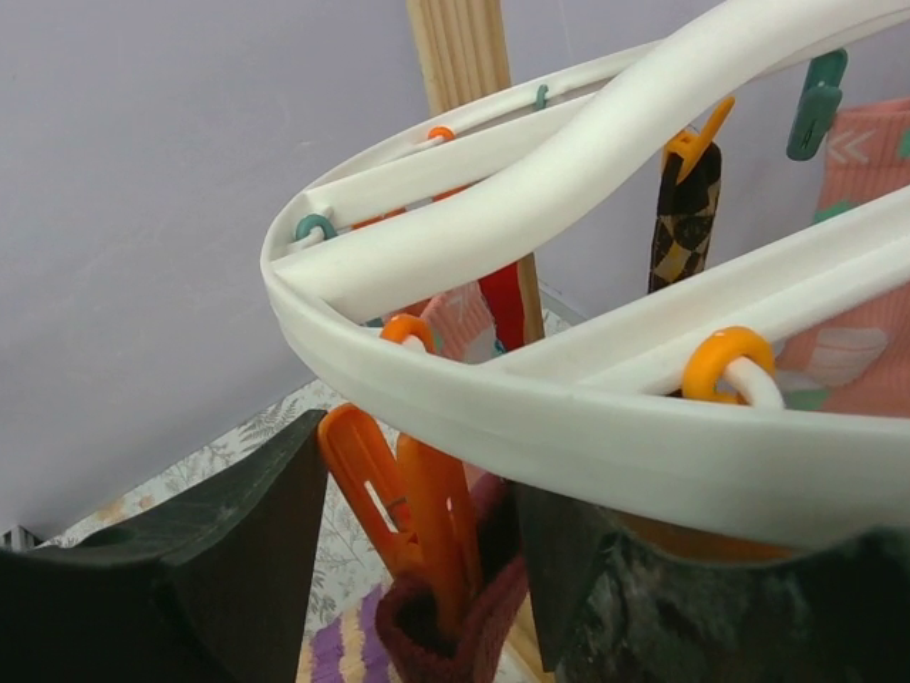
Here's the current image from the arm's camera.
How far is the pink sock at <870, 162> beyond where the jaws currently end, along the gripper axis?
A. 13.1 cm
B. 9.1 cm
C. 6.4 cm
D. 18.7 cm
D
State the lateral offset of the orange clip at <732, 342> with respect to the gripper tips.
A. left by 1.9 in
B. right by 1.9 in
B
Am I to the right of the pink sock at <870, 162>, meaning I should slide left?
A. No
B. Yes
A
